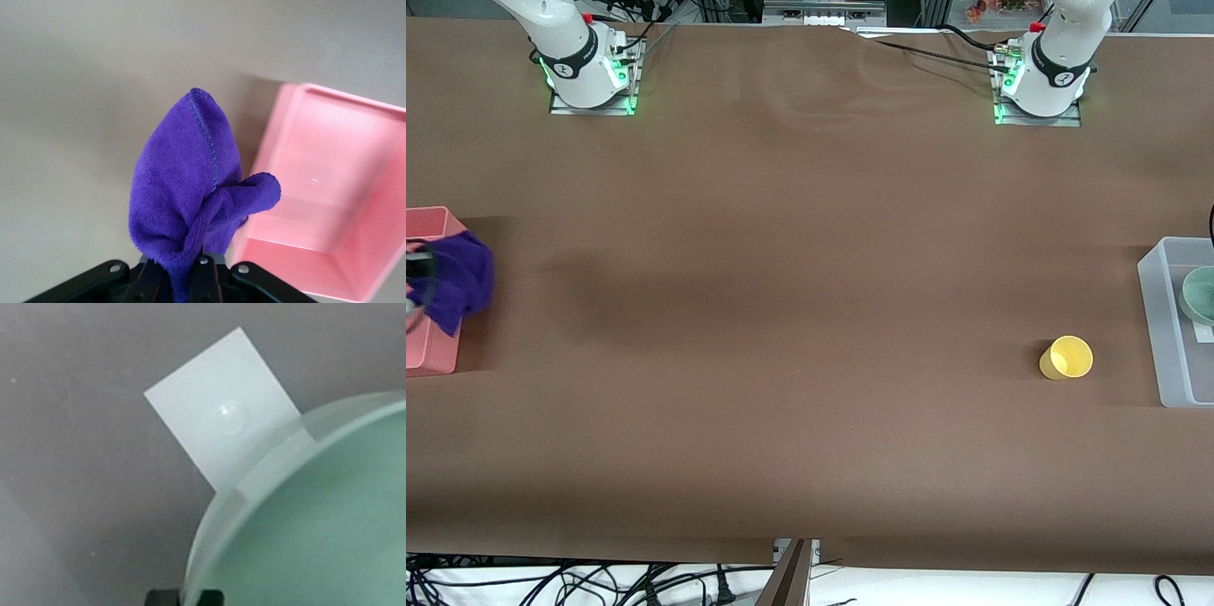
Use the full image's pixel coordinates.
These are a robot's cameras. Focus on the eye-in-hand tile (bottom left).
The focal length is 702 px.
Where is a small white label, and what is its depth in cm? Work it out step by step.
Location: (222, 404)
Edge pixels: (179, 441), (273, 374)
Apparent span = sqrt((273 - 179)^2 + (441 - 374)^2) = 115 px
Physical span: about 3.5 cm
Depth = focal length * physical span / apparent span = 702 * 3.5 / 115 = 21.4 cm
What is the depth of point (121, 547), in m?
0.21
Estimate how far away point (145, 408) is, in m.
0.21
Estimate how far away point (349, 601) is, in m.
0.20
